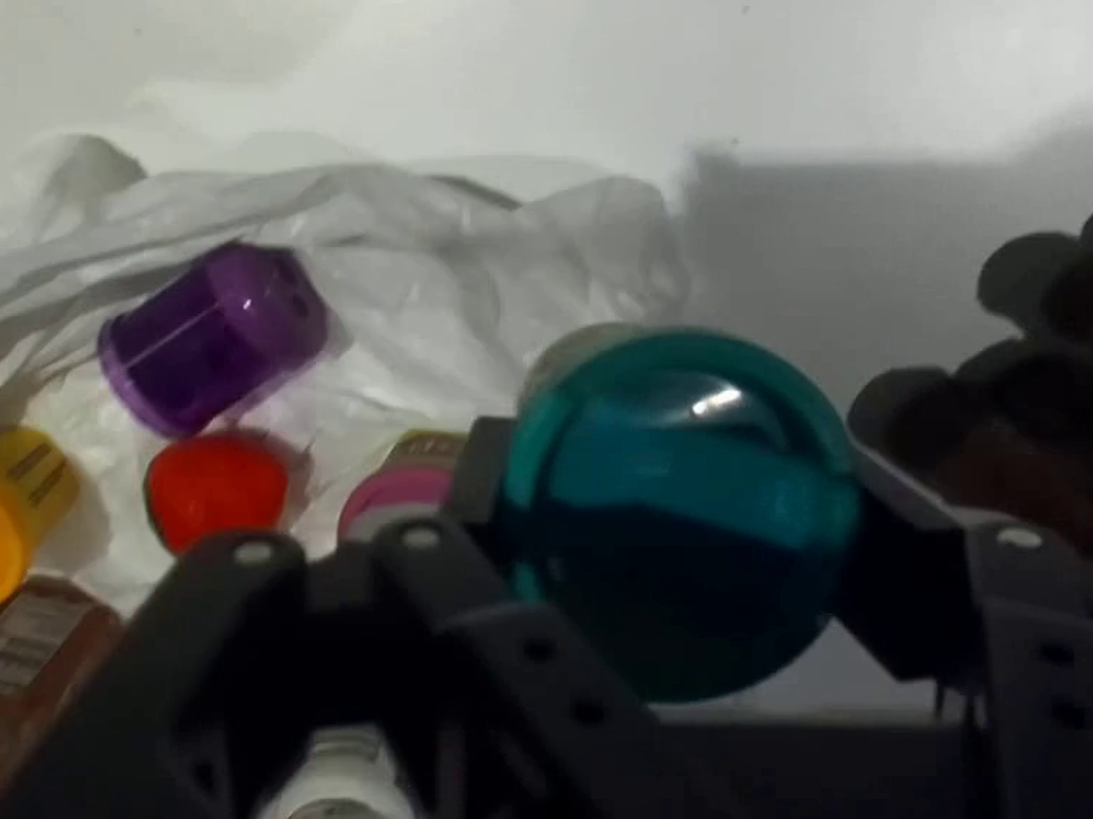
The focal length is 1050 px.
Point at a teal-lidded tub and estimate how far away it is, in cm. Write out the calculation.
Position in the image: (680, 513)
Edge pixels: (540, 383), (826, 623)
Size in pixels = √((826 - 540)² + (623 - 383)²) = 373 px
Actual size ≈ 5.2 cm
Depth = focal length × actual size / size in pixels = 1050 × 5.2 / 373 = 14.6 cm
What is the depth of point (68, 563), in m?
0.38
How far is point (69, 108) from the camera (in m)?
0.34
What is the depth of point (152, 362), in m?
0.32
